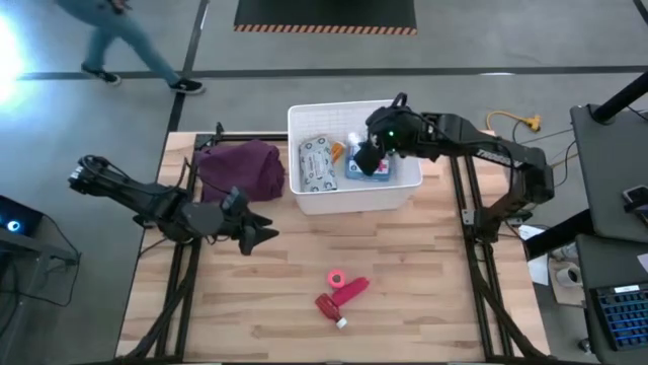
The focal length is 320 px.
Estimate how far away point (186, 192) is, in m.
0.66
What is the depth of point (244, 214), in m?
0.77
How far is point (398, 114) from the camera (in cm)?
60.9
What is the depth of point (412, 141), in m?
0.64
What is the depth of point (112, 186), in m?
0.66
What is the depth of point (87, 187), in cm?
70.5
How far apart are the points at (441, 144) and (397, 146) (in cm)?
11.3
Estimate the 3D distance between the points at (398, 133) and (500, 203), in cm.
39.8
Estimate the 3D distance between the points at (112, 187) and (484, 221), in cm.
91.1
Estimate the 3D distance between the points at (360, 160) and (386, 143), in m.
0.07
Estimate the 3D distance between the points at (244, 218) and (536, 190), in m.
0.64
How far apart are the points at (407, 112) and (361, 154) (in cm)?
15.7
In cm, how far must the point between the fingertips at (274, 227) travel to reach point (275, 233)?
3.1
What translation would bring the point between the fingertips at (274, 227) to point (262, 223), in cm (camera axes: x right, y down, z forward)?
-3.1, -0.8, 1.2
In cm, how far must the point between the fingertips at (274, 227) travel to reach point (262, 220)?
3.6
